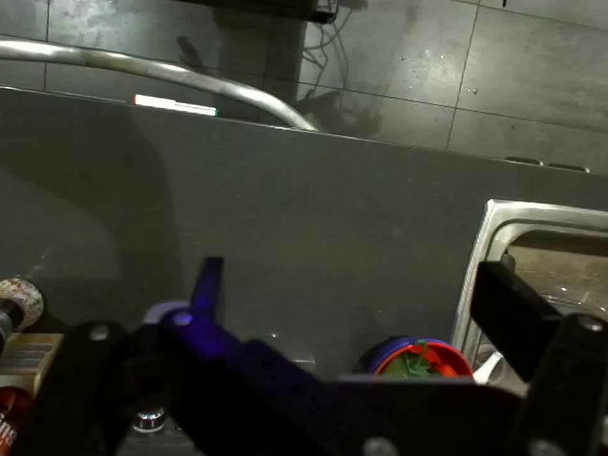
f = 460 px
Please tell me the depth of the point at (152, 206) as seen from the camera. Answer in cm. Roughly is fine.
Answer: About 53 centimetres.
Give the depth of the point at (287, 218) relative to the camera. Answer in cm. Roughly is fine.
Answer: About 56 centimetres.
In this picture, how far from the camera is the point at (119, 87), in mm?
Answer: About 1274 millimetres.
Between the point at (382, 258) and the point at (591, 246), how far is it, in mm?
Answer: About 395 millimetres.
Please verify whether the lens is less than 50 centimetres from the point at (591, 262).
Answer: Nope.
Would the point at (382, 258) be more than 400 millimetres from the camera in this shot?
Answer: Yep.
